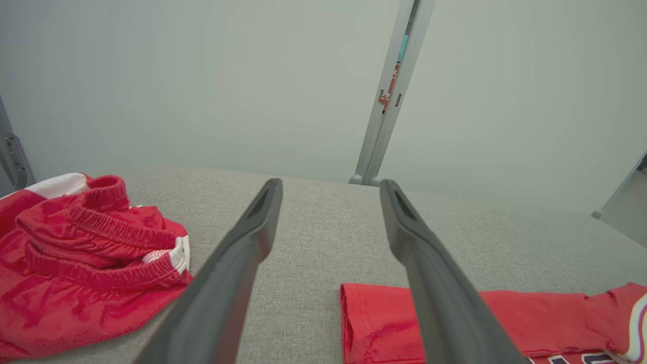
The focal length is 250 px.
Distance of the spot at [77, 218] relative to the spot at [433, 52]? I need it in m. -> 0.725
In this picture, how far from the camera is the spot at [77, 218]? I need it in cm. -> 18.9
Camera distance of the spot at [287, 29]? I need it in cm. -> 56.9
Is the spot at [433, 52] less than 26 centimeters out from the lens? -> no
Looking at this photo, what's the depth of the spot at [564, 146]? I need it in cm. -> 76.5
